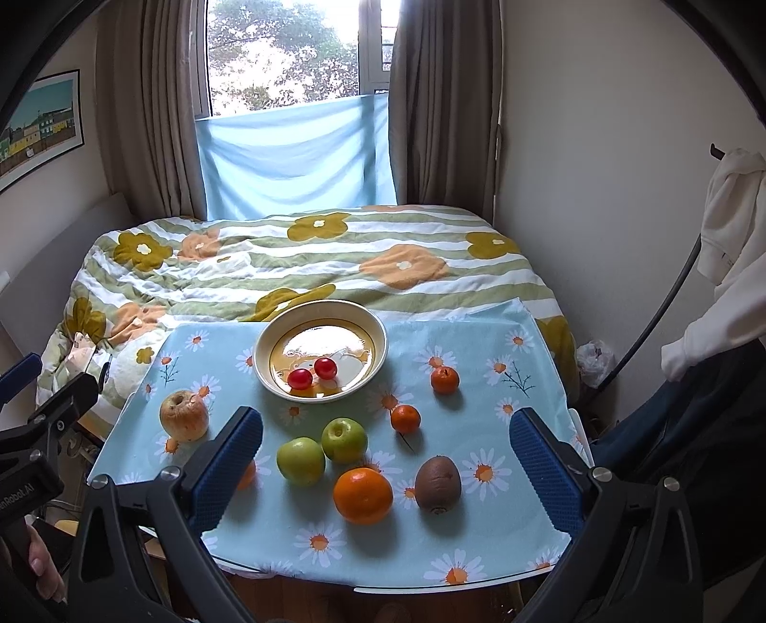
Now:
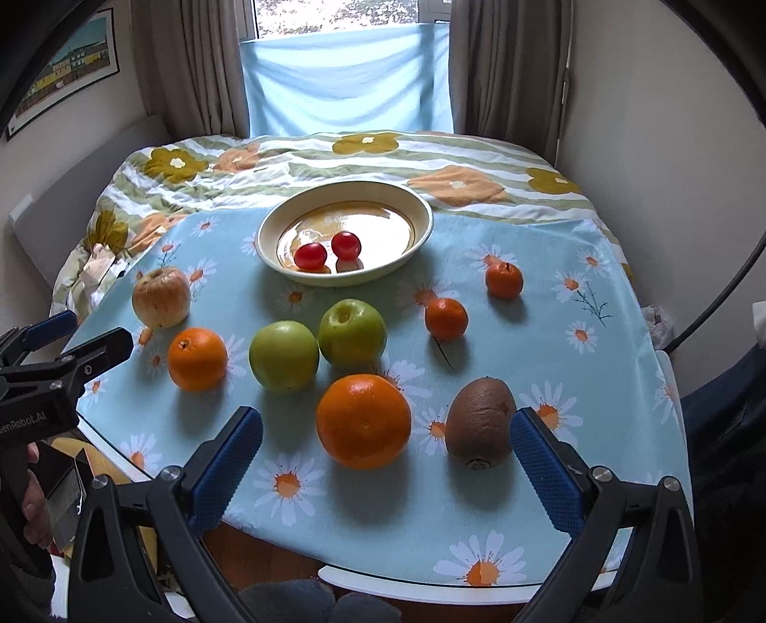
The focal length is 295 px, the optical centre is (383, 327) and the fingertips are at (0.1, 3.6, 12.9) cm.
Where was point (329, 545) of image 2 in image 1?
[354, 574]
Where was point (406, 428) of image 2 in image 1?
[390, 496]
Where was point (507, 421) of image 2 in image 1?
[452, 482]
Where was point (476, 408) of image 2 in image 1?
[431, 478]
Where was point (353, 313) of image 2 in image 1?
[344, 429]
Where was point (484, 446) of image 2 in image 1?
[439, 500]
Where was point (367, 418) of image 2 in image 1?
[366, 495]
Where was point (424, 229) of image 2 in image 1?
[382, 347]
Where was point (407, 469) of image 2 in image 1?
[394, 520]
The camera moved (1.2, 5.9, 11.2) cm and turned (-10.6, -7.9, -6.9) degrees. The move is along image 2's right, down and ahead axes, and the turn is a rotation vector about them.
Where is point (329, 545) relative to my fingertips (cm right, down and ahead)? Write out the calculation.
In image 1: (354, 574)
Lens distortion: too large to triangulate
Depth by eye ≈ 15.2 cm
Right of the camera ≈ -3.6 cm
Down from the camera ≈ 14.3 cm
From the fingertips = (right, down, depth) - fingertips = (-3.6, 14.3, 15.2) - (0.1, 3.6, 12.9) = (-3.7, 10.7, 2.3) cm
Between the fingers? no
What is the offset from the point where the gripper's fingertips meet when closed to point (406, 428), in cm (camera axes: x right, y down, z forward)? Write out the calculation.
In image 1: (390, 496)
Lens distortion: too large to triangulate
Depth by eye ≈ 17.0 cm
Right of the camera ≈ 1.3 cm
Down from the camera ≈ 6.1 cm
From the fingertips = (right, down, depth) - fingertips = (1.3, 6.1, 17.0) - (0.1, 3.6, 12.9) = (1.2, 2.5, 4.1) cm
Between the fingers? no
